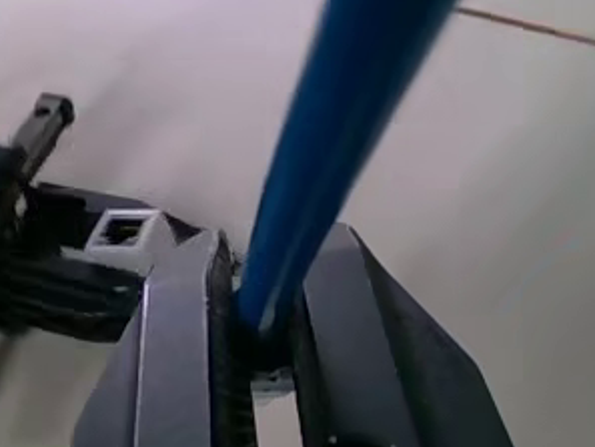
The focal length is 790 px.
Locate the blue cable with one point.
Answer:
(403,1)

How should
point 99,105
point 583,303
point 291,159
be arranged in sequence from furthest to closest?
point 99,105 → point 583,303 → point 291,159

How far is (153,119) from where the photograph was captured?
0.338 m

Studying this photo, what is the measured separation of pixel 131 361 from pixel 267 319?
14 mm

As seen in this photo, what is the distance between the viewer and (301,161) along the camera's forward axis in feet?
0.209

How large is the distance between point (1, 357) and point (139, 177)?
0.089 m

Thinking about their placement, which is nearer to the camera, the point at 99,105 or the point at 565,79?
the point at 565,79

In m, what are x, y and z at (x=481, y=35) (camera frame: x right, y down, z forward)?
(0.062, -0.065, 0.282)

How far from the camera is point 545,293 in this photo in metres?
0.218

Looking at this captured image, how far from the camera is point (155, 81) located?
358 millimetres

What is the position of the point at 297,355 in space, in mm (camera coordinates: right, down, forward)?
(0, 12, 75)

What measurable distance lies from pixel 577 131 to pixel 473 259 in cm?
5.1

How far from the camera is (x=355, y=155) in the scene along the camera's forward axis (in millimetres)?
63

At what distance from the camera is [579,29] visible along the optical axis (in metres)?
0.267

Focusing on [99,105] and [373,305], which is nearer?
[373,305]

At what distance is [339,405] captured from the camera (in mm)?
67

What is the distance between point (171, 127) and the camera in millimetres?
328

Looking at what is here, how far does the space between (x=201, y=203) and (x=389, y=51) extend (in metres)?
0.241
